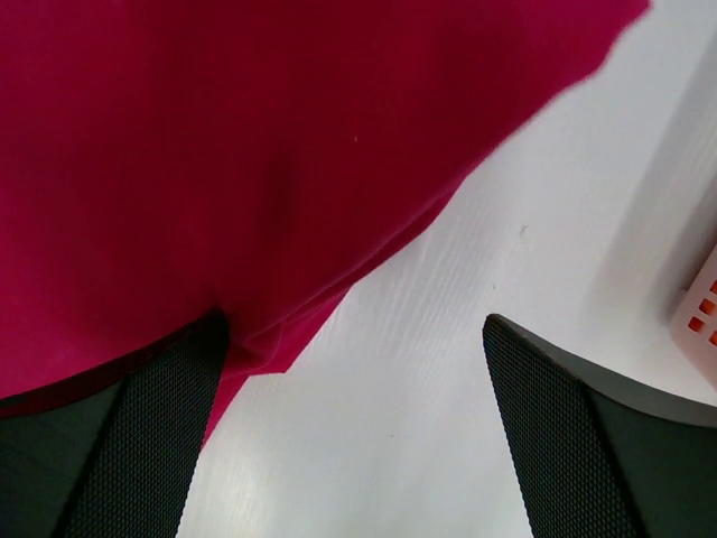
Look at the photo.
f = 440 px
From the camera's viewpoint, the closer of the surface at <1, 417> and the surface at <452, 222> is the surface at <1, 417>.
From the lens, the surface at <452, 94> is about 13.8 cm away.
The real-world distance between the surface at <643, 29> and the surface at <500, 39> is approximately 7.6 cm.
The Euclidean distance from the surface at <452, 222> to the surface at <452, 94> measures 5.7 cm.
